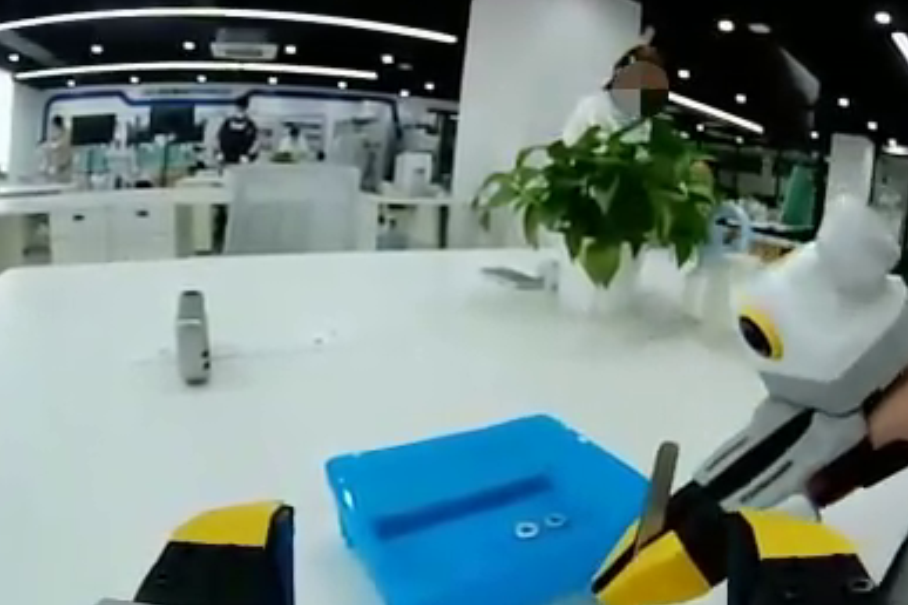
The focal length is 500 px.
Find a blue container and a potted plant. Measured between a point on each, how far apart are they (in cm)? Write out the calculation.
Blue container: pixel (432, 507), depth: about 29.9 cm
Potted plant: pixel (625, 191), depth: about 71.5 cm
Difference in the image plane: about 35.2 cm
Depth difference = 71.5 - 29.9 = 41.6 cm
Straight-line distance = sqrt(difference in the image plane^2 + depth difference^2) = sqrt(35.2^2 + 41.6^2) = 54.5 cm
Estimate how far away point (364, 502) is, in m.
0.273
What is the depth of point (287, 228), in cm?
158.1
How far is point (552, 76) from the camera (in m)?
2.991
